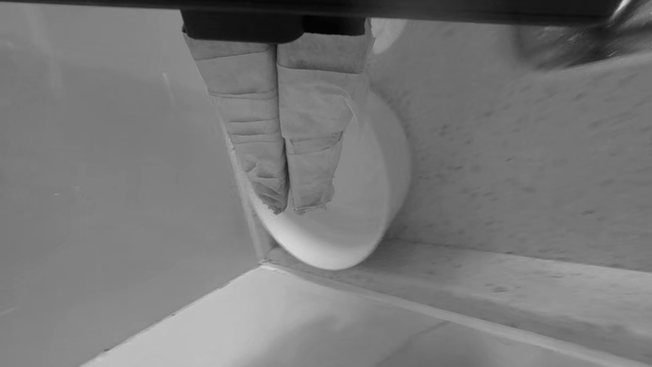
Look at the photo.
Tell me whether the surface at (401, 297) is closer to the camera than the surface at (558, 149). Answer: Nope
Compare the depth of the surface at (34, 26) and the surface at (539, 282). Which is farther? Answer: The surface at (34, 26)
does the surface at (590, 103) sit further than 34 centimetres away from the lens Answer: Nope
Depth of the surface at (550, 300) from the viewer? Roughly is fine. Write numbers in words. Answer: Fourteen centimetres
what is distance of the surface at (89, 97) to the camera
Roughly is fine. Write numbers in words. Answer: Twenty centimetres
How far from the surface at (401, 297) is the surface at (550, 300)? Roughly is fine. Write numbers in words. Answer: Seven centimetres
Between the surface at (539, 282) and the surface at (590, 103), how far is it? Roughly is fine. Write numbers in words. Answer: Eight centimetres
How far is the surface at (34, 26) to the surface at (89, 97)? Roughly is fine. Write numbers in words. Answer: Four centimetres
